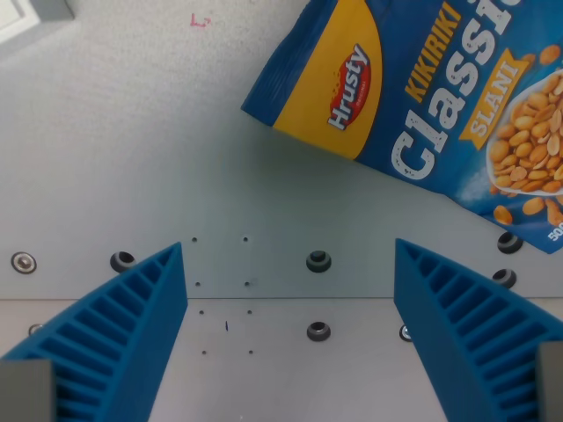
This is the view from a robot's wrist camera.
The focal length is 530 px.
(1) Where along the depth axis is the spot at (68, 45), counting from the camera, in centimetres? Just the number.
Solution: 27.6
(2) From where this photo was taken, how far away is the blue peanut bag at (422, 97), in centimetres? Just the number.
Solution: 27.0
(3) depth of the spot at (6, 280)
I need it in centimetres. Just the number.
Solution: 33.4
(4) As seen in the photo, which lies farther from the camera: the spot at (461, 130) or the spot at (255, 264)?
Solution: spot at (255, 264)
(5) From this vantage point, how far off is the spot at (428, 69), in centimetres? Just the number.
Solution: 26.5
